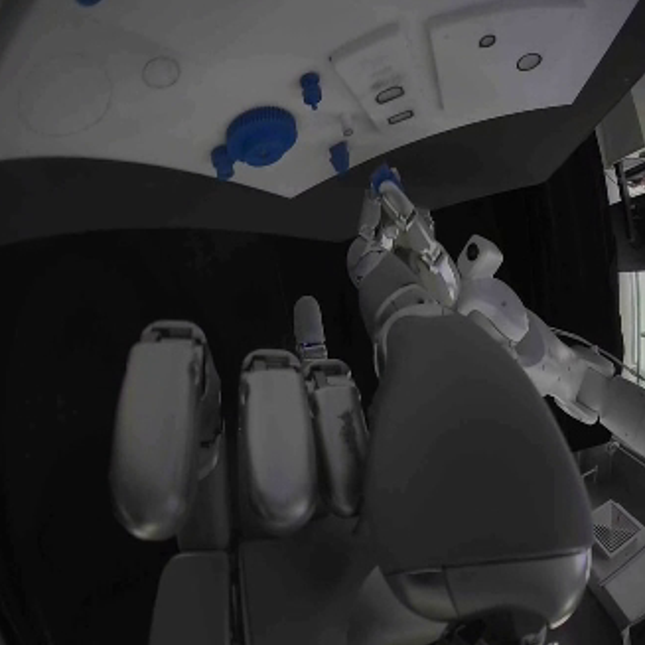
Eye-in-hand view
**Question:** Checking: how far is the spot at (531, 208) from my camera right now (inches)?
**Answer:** ~44.5in

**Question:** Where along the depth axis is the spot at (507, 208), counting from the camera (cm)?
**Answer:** ~120.7cm

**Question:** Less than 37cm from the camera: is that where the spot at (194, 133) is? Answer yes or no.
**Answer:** Yes

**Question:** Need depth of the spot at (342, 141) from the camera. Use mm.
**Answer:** ~265mm

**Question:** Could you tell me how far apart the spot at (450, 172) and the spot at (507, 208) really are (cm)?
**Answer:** ~118.7cm

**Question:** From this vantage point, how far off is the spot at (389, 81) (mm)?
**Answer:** ~172mm

